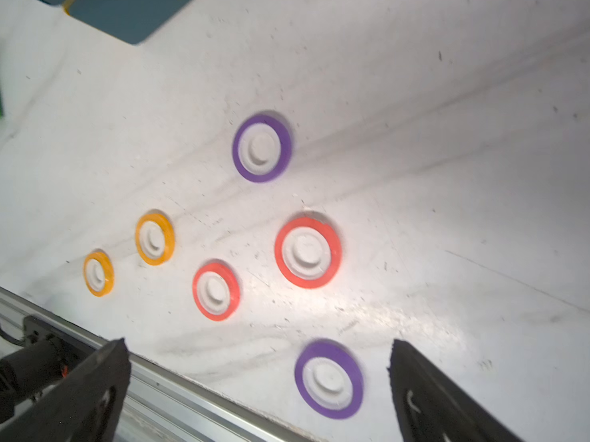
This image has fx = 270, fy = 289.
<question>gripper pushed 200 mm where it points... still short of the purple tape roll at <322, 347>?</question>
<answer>No.</answer>
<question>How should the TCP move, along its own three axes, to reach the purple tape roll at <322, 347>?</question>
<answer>52 mm right, 112 mm down, 87 mm forward.</answer>
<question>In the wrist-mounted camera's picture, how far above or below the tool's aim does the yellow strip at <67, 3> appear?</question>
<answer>129 mm up.</answer>
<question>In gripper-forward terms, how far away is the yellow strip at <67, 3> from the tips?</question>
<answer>~219 mm.</answer>
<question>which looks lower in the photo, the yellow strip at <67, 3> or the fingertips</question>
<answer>The fingertips.</answer>
